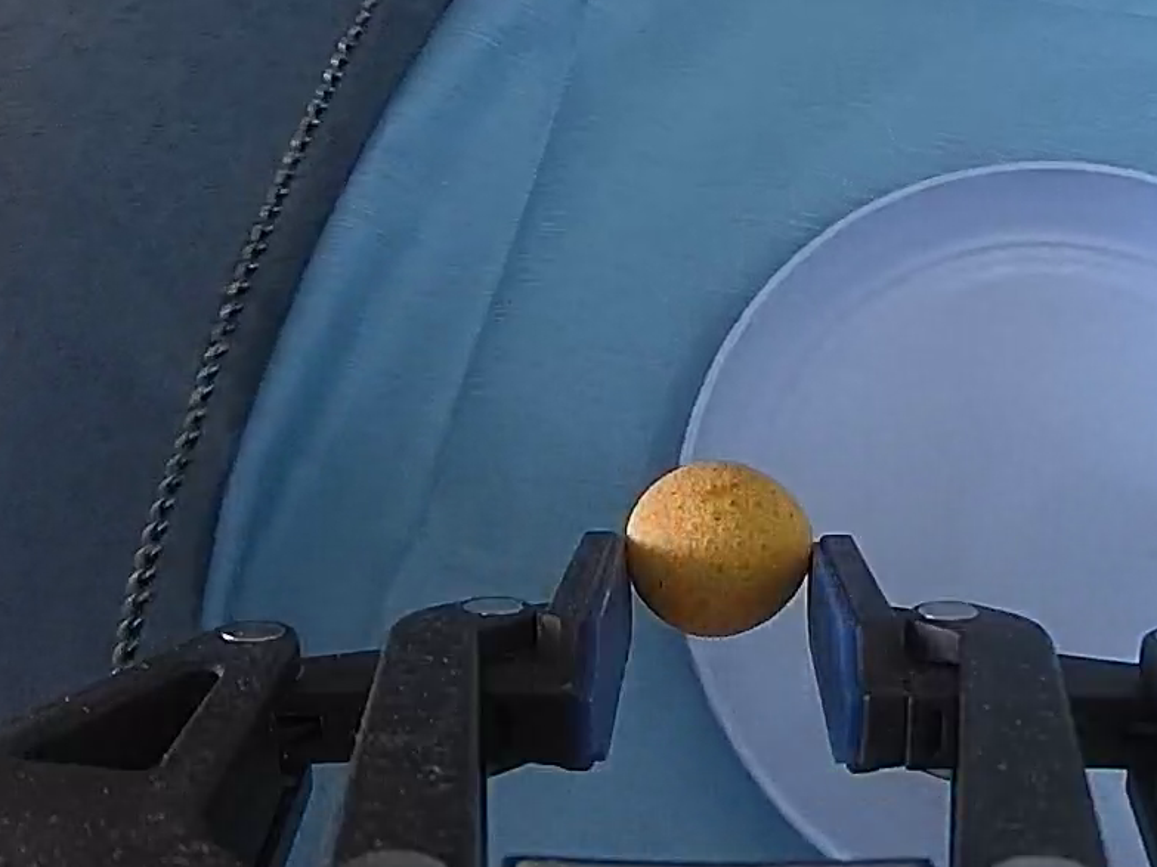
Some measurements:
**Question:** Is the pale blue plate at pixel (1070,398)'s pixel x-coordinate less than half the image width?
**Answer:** No

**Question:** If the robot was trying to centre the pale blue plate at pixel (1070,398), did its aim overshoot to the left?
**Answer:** Yes

